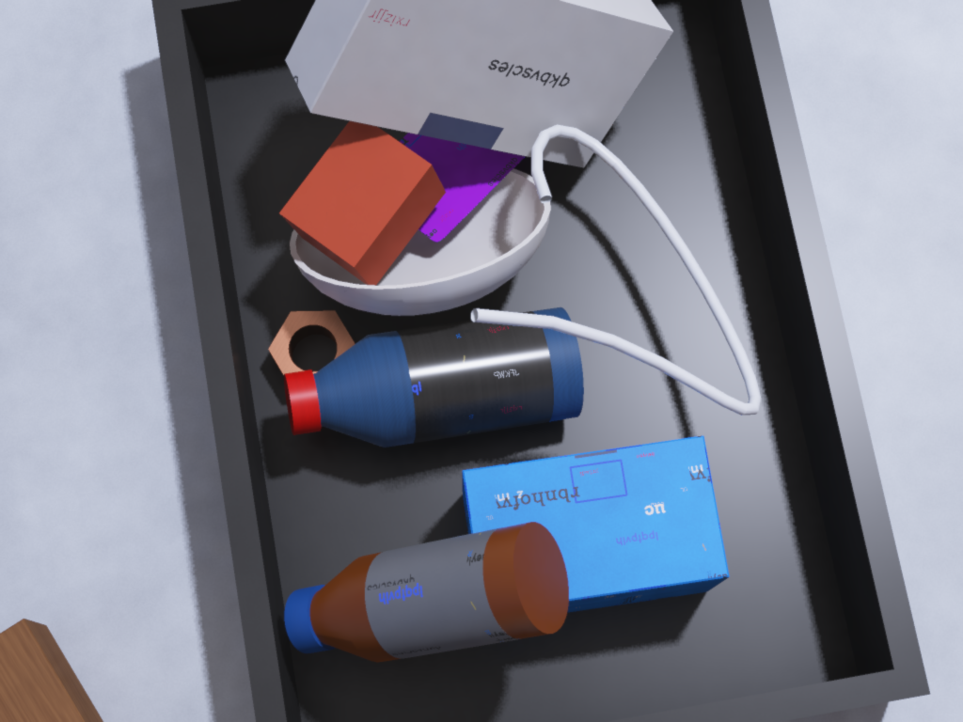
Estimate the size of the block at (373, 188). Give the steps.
Physical span ≈ 6.3 cm
Edges: (324, 253), (404, 147)
Span in pixels = √((404 − 324)² + (253 − 147)²) = 133 px
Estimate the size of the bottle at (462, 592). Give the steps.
Physical span ≈ 13.3 cm
Edges: (286, 627), (566, 572)
Span in pixels = √((566 − 286)² + (627 − 572)²) = 285 px
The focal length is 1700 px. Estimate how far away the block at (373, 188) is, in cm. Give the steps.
Depth = focal length × physical span ÷ span in pixels = 1700 × 6.3 ÷ 133 = 80.5 cm
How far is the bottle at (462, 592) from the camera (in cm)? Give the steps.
Depth = focal length × physical span ÷ span in pixels = 1700 × 13.3 ÷ 285 = 79.3 cm
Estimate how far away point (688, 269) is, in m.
0.815
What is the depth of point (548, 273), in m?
0.880
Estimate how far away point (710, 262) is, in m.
0.882
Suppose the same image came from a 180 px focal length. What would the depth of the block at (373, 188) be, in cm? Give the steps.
Depth = focal length × physical span ÷ span in pixels = 180 × 6.3 ÷ 133 = 8.5 cm
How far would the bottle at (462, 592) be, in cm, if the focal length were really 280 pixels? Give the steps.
Depth = focal length × physical span ÷ span in pixels = 280 × 13.3 ÷ 285 = 13.1 cm
